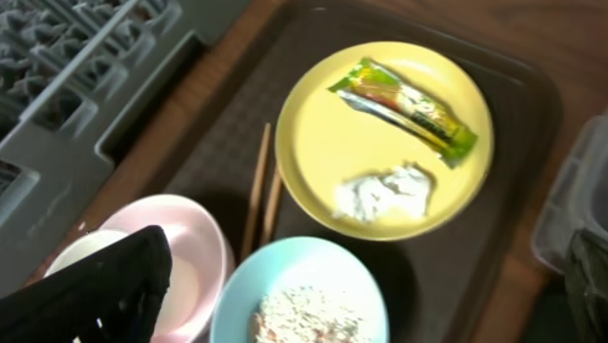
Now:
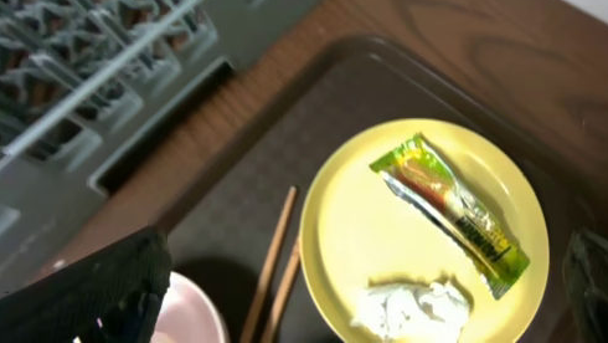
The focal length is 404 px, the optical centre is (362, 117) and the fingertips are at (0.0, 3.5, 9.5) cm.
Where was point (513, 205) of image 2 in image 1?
[456, 95]
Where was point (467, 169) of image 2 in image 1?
[412, 75]
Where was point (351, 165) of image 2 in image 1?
[313, 94]
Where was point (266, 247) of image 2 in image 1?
[252, 174]
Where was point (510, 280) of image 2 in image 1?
[463, 153]
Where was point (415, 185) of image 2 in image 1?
[369, 97]
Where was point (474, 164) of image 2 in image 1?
[418, 70]
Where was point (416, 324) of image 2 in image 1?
[386, 201]
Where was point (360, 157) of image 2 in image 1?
[319, 85]
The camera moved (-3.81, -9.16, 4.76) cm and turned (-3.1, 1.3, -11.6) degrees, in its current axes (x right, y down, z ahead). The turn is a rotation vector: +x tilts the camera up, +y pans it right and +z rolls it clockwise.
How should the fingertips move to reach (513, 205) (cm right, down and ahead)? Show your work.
In image 1: (456, 95)
Lens distortion: small
Without the rotation = (456, 95) rotated by (3.1, -1.3, 11.6) degrees = (451, 92)
Parallax in y = 92 - 205 = -113 px
Pixels from centre = 92 - 117 = -25 px
Depth = (focal length * move down - pixels from centre * move ahead) / parallax = (404 * (-9.16) - (-25) * 4.76) / (-113) = (-3700.64 - (-119)) / (-113) = -3581.64 / (-113) = 31.7 cm
Right of the camera = (x - centre x) * depth / focal length = (513 - 362) * 31.7 / 404 = 11.8 cm
Down from the camera = (y - centre y) * depth / focal length = (205 - 117) * 31.7 / 404 = 6.9 cm
From the fingertips = (right, down, depth) - fingertips = (11.8, 6.9, 31.7) - (0.0, 3.5, 9.5) = (11.8, 3.4, 22.2) cm
Between the fingers? no
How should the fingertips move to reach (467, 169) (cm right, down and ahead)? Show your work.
In image 1: (412, 75)
Lens distortion: small
Without the rotation = (412, 75) rotated by (3.1, -1.3, 11.6) degrees = (413, 63)
Parallax in y = 63 - 169 = -106 px
Pixels from centre = 63 - 117 = -54 px
Depth = (focal length * move down - pixels from centre * move ahead) / parallax = (404 * (-9.16) - (-54) * 4.76) / (-106) = (-3700.64 - (-257.04)) / (-106) = -3443.6 / (-106) = 32.5 cm
Right of the camera = (x - centre x) * depth / focal length = (467 - 362) * 32.5 / 404 = 8.4 cm
Down from the camera = (y - centre y) * depth / focal length = (169 - 117) * 32.5 / 404 = 4.2 cm
From the fingertips = (right, down, depth) - fingertips = (8.4, 4.2, 32.5) - (0.0, 3.5, 9.5) = (8.4, 0.7, 23.0) cm
Between the fingers? no
